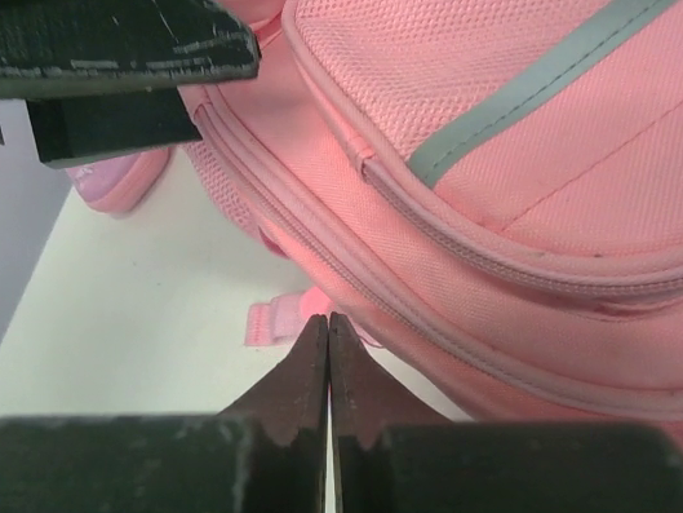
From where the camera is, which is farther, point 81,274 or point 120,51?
point 81,274

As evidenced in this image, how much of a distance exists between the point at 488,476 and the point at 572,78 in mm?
132

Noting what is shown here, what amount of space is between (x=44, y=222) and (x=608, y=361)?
0.616 m

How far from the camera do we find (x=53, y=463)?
0.102 ft

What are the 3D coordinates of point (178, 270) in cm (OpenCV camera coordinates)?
(-12.5, 1.0, 37.8)

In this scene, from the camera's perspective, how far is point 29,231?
56.8 cm

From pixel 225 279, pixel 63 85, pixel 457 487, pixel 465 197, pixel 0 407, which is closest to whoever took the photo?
pixel 457 487

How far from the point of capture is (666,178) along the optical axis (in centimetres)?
12.4

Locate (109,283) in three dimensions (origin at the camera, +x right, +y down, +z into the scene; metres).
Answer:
(-0.202, 0.023, 0.427)

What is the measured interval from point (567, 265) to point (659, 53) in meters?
0.060

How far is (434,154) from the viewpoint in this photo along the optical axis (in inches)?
5.66

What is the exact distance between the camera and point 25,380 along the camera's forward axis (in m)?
0.437

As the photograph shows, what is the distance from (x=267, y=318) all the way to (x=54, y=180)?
0.421 m

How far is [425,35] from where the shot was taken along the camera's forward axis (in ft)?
0.498

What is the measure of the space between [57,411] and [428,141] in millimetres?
386

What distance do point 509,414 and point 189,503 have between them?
0.425 ft

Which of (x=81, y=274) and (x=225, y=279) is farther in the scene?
(x=81, y=274)

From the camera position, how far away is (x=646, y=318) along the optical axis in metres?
0.124

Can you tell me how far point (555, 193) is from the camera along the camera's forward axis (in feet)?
0.440

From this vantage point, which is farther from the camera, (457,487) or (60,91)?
(60,91)

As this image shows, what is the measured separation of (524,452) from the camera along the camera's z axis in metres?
0.032

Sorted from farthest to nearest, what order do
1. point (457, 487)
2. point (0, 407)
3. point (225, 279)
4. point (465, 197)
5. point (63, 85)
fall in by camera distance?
1. point (0, 407)
2. point (225, 279)
3. point (465, 197)
4. point (63, 85)
5. point (457, 487)

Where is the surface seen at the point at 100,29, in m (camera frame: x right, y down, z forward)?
(-0.056, -0.053, 0.115)
